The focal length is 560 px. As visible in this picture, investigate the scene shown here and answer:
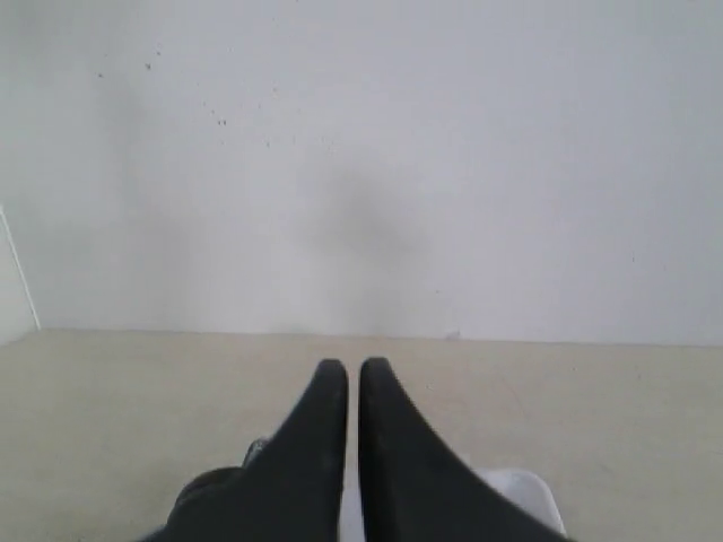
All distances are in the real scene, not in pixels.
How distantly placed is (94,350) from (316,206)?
47.8 centimetres

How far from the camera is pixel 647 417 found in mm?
522

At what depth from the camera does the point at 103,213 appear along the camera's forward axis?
0.899 metres

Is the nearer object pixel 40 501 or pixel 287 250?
pixel 40 501

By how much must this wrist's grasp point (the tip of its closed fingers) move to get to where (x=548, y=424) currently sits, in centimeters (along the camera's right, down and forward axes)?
(18.2, 13.6, 41.7)

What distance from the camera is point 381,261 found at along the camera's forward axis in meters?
0.735

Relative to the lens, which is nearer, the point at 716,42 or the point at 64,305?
the point at 716,42

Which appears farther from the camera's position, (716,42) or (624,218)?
(624,218)

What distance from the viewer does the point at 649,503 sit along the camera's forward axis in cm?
42.3

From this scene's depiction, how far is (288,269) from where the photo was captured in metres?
0.798

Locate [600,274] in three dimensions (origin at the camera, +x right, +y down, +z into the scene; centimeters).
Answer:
(27.4, 3.0, 63.6)

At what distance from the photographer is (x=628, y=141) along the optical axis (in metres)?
0.580

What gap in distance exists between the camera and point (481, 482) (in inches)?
2.92

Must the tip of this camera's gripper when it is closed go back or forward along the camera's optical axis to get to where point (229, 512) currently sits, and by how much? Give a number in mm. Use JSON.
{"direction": "back", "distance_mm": 54}

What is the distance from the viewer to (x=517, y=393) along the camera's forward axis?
0.595 meters

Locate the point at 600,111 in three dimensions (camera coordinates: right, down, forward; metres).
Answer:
(0.249, -0.142, 0.580)

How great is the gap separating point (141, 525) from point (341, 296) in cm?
37.5

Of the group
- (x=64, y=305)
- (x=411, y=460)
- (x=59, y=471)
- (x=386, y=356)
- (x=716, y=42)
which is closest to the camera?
(x=411, y=460)

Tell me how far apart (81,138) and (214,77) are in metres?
0.270

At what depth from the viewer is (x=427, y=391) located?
2.057 feet

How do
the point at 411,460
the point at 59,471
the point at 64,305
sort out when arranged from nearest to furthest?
the point at 411,460 → the point at 59,471 → the point at 64,305

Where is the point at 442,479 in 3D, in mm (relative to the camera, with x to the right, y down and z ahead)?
(11, 30, 74)

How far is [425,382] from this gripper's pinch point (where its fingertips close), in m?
0.547

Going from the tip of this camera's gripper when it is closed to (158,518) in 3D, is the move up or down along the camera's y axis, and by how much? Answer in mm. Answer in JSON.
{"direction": "down", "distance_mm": 207}

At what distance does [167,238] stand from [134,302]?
0.152 m

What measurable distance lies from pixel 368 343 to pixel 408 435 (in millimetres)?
696

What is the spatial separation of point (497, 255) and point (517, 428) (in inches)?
8.42
